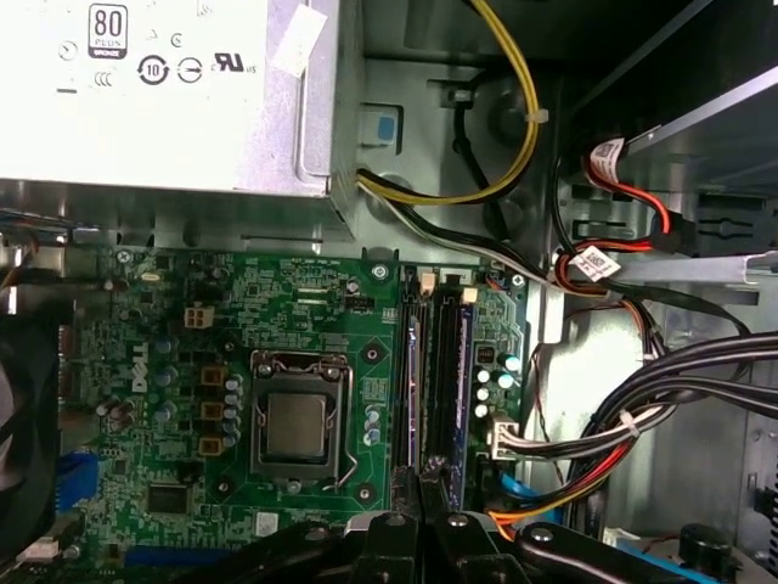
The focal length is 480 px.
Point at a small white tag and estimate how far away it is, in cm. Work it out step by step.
Pixel: (596, 260)
Endpoints: (581, 253), (610, 275)
Apparent span = √((610 - 581)² + (275 - 253)²) = 36 px
True span ≈ 1.4 cm
Distance = focal length × true span / apparent span = 480 × 1.4 / 36 = 18.7 cm
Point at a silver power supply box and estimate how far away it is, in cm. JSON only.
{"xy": [147, 122], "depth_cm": 10.8}
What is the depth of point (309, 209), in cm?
13.5
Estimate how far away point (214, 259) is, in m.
0.250
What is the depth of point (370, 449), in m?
0.256
